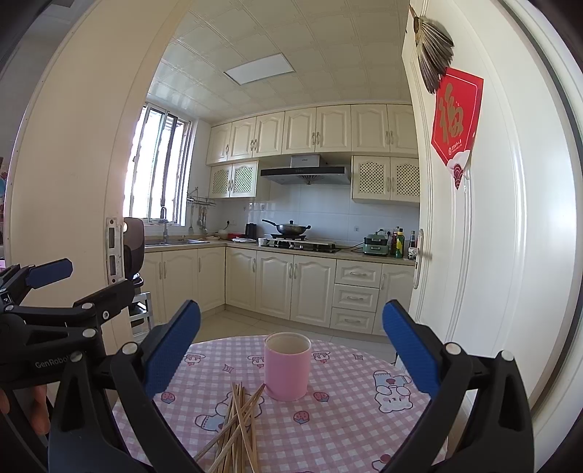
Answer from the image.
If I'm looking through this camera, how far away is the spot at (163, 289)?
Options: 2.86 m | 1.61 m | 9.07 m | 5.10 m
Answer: 1.61 m
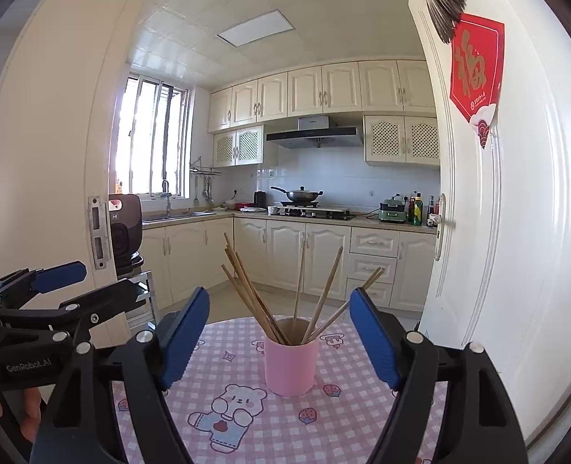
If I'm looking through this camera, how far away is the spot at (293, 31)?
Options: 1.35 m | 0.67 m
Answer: 1.35 m
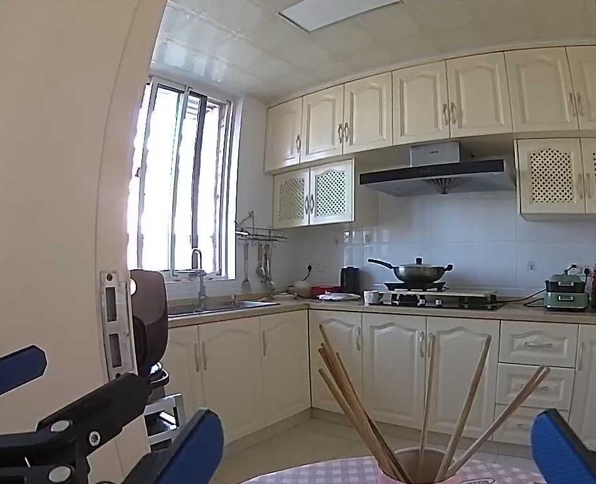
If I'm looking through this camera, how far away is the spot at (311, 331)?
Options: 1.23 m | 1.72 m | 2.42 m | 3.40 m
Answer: 2.42 m
